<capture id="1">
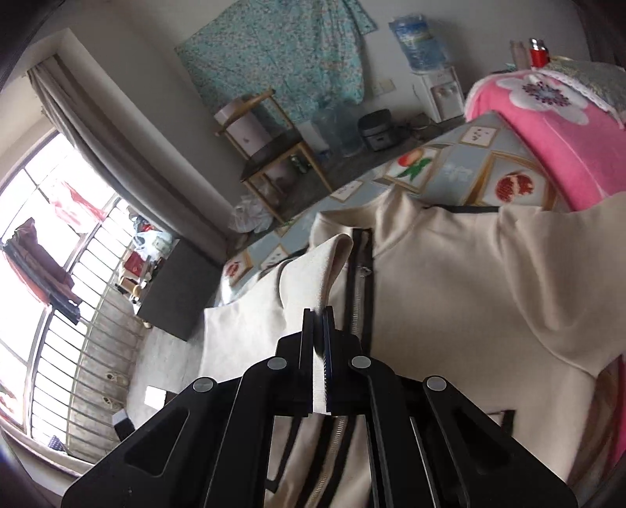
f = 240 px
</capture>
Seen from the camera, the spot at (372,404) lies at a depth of 6 cm.
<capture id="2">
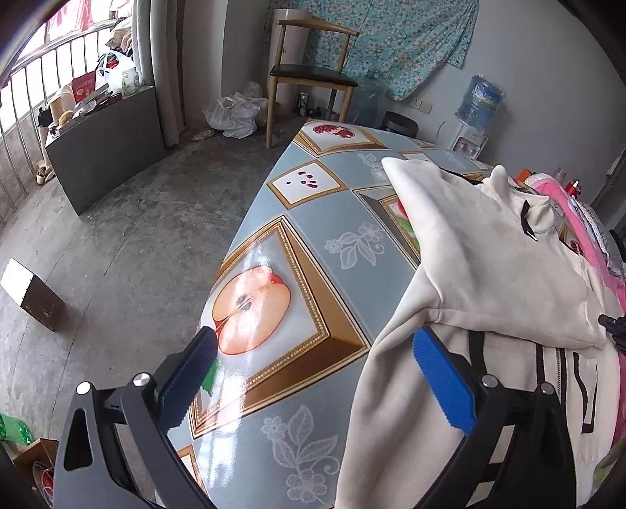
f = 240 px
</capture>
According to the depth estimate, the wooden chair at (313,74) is 86 cm from the camera.
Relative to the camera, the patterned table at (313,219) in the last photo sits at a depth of 22 cm.
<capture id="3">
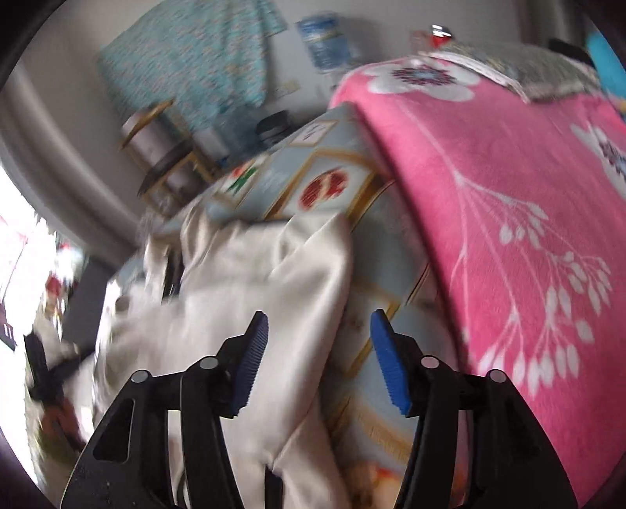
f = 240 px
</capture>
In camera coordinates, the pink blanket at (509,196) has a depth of 17 cm.
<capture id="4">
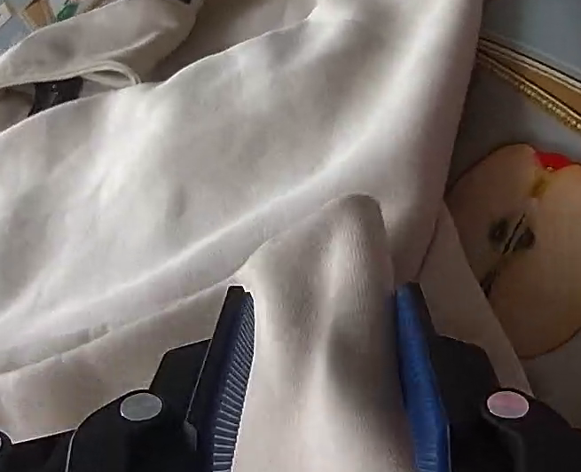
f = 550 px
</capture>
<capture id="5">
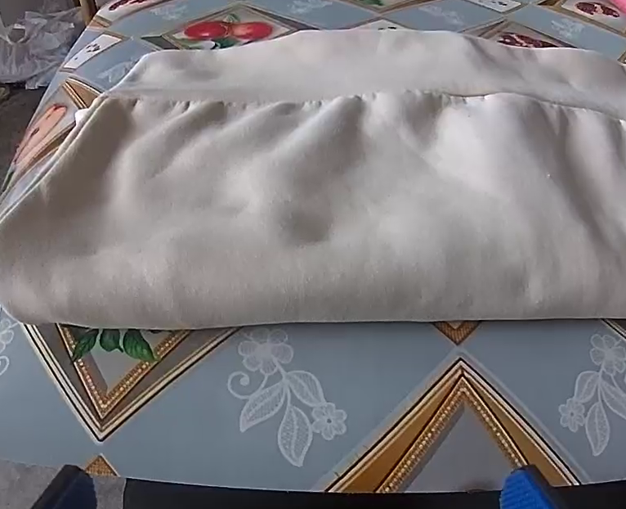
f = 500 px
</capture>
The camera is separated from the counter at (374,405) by 19 cm.
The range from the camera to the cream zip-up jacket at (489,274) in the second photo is 18 cm.
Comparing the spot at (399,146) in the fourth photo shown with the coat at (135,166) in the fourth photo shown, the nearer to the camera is the spot at (399,146) in the fourth photo shown.
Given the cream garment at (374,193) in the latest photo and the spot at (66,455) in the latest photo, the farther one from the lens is the cream garment at (374,193) in the latest photo.
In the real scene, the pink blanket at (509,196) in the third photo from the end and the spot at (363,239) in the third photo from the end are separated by 15 cm, point to point.
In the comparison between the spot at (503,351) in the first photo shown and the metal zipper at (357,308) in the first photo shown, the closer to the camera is the spot at (503,351) in the first photo shown.
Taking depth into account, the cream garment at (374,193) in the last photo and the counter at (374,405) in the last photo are 10 cm apart.
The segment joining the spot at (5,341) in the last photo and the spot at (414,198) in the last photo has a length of 21 cm.
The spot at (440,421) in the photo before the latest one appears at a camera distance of 8 cm.
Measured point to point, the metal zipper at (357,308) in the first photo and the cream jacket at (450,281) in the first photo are 12 cm apart.
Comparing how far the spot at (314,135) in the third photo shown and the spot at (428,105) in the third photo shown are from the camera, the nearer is the spot at (428,105) in the third photo shown.
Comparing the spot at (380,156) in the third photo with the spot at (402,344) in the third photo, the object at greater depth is the spot at (380,156) in the third photo.
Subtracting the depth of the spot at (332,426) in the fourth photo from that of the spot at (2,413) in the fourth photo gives 5 cm.
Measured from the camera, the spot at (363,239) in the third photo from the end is 21 cm away.
